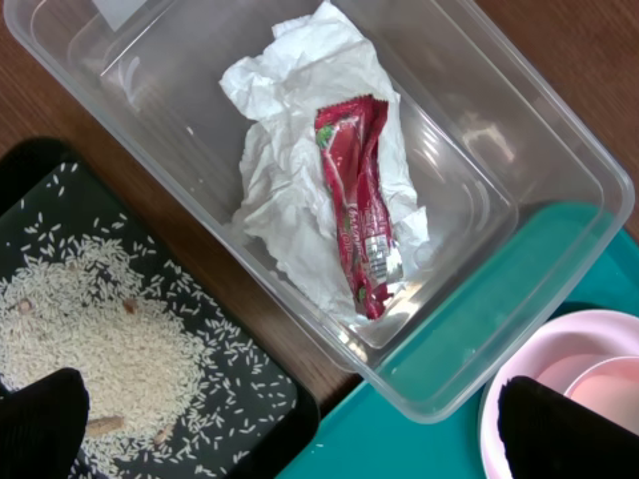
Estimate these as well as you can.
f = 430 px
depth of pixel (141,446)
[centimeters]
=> 30 centimeters or so.
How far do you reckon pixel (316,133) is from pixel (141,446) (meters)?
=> It comes to 0.25 meters.
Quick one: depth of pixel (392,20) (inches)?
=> 12 inches, roughly.
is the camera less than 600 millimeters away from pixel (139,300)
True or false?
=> True.
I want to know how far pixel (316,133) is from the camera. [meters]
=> Somewhere near 0.28 meters.
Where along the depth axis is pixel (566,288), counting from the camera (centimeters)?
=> Roughly 24 centimeters.
